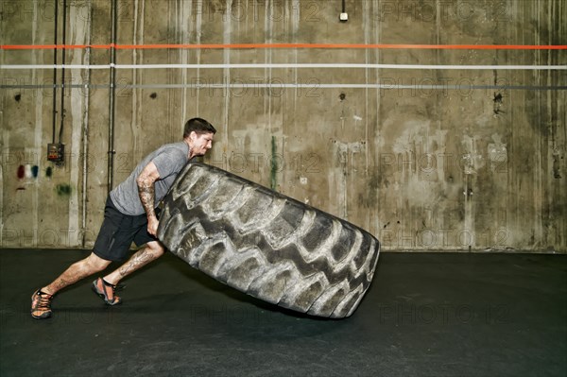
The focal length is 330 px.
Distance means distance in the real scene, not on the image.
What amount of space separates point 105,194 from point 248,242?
2953mm

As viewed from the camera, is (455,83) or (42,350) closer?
(42,350)

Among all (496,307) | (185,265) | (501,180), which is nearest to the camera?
(496,307)

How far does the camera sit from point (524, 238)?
3.84m

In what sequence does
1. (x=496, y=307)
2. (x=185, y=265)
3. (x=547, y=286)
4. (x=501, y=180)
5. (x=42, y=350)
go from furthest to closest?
1. (x=501, y=180)
2. (x=185, y=265)
3. (x=547, y=286)
4. (x=496, y=307)
5. (x=42, y=350)

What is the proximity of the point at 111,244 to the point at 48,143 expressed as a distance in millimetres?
2658

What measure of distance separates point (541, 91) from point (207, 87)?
394 cm

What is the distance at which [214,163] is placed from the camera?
3916 millimetres

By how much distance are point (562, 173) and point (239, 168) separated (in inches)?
148

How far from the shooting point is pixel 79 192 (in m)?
3.89

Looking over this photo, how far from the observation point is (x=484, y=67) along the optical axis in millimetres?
3902

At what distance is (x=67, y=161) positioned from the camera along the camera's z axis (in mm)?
3902

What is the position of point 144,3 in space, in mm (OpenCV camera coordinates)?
(-1678, -2230, 4000)

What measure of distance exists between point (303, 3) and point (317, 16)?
9.0 inches

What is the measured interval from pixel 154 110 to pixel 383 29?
2.87m

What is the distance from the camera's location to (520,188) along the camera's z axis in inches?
152

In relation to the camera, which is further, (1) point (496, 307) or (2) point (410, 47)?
(2) point (410, 47)

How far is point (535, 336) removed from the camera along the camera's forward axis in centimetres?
175

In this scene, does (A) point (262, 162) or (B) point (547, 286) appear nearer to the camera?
(B) point (547, 286)

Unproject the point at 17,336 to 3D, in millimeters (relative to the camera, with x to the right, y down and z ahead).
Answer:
(-1369, 764, 1710)

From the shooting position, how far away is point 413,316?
2.02m

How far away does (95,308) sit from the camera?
2.09 m

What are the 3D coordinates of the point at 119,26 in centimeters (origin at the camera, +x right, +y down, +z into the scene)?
(-197, -194, 398)
